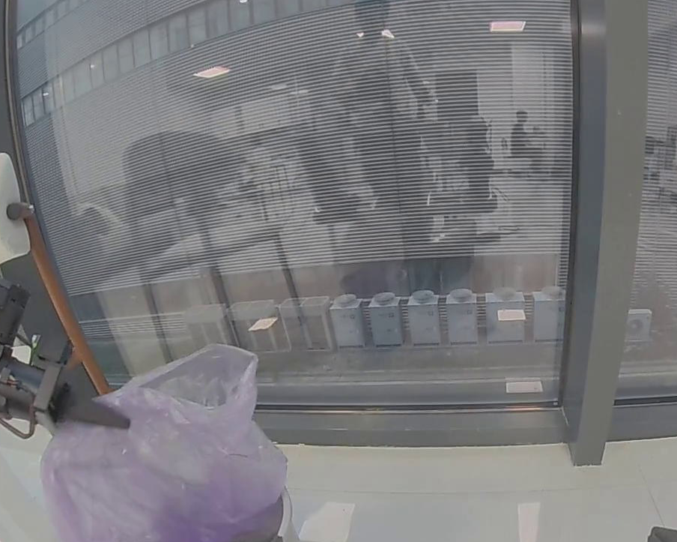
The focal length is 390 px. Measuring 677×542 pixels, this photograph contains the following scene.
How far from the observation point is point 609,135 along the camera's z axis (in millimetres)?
448

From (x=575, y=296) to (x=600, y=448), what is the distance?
32.5 centimetres

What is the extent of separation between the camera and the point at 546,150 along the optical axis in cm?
63.2

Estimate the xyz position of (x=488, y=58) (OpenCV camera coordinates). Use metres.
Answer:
(0.239, -0.387, 0.626)

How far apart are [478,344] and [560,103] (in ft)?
1.716

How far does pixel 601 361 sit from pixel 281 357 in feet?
2.488

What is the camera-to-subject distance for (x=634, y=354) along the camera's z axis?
685 mm

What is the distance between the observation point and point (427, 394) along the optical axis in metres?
0.879

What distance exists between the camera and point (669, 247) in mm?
598

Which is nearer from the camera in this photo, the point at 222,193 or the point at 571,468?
the point at 571,468

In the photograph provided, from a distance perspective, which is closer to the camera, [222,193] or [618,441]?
[618,441]

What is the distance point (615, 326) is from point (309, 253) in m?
0.639

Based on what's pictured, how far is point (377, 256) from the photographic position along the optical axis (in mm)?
831

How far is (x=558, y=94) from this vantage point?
0.591 m

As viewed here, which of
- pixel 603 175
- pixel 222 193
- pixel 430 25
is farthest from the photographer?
pixel 222 193

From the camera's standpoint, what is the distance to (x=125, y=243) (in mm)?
1044

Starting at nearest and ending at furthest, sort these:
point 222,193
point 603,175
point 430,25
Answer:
point 603,175
point 430,25
point 222,193

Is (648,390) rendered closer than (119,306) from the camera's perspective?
Yes

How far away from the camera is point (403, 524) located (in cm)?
61.1

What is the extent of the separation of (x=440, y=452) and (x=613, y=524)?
0.393 meters

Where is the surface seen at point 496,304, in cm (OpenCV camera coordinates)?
(32.7, 6.5, 76.7)

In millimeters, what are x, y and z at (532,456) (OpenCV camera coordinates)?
(392, 384, 673)

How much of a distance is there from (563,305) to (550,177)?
269mm
